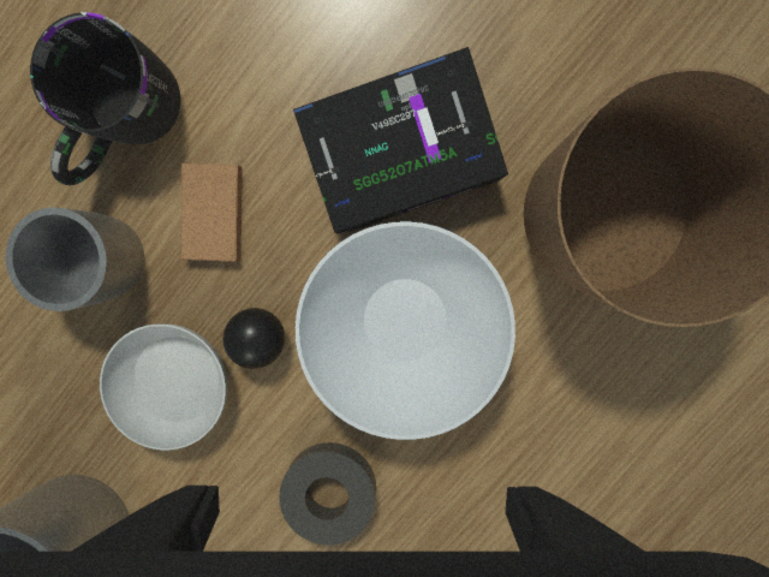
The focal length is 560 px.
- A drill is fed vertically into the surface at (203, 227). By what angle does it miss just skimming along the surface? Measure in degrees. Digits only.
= 90
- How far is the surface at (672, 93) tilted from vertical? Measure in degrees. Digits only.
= 3
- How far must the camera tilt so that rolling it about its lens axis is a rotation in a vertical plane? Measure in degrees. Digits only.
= 85
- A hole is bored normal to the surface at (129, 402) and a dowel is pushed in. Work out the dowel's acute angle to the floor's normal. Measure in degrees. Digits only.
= 51
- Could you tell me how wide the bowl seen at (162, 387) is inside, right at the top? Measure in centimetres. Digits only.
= 8.7
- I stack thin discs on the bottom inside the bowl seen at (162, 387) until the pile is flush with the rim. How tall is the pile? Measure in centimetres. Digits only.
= 2.3
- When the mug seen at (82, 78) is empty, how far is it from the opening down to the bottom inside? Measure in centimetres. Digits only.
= 5.7
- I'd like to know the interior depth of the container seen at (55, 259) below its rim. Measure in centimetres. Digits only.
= 5.2
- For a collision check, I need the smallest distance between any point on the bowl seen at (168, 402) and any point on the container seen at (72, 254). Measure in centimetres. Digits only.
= 2.7
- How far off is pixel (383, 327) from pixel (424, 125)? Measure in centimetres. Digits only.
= 14.3
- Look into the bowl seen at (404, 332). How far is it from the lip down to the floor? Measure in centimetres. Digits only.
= 5.3
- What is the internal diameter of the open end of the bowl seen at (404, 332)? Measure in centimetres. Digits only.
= 13.3
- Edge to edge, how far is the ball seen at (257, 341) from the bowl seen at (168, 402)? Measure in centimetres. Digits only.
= 0.7
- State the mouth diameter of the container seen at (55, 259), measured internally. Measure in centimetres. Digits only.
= 5.7
